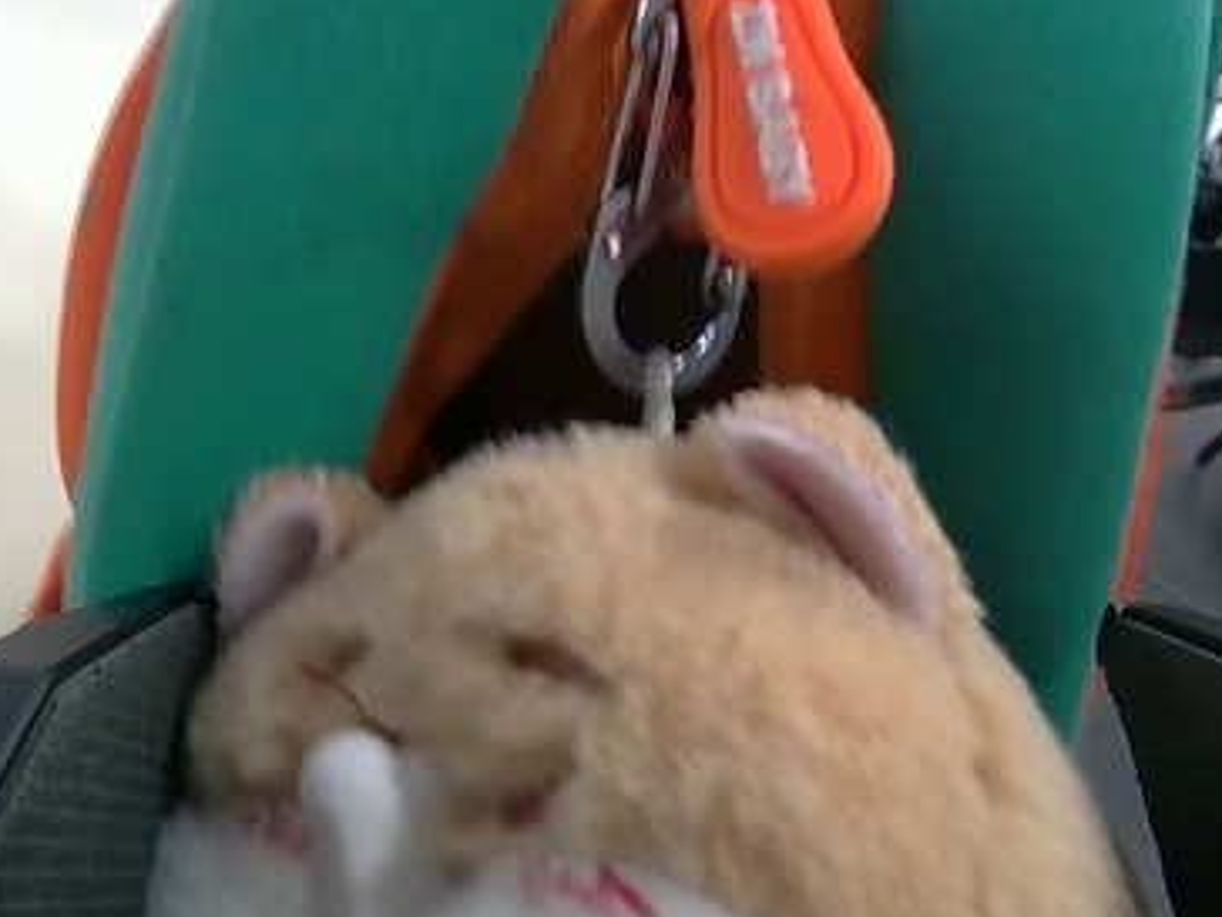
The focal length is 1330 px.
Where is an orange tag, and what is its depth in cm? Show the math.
Pixel: (790, 136)
Opposite edges: (695, 112), (866, 97)
Size in the image = √((866 − 695)² + (112 − 97)²) = 172 px
Real size ≈ 1.3 cm
Distance from the camera = focal length × real size / size in the image = 1330 × 1.3 / 172 = 10.1 cm
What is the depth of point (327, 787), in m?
0.08
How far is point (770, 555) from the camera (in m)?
0.08
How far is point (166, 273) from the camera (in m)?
0.10
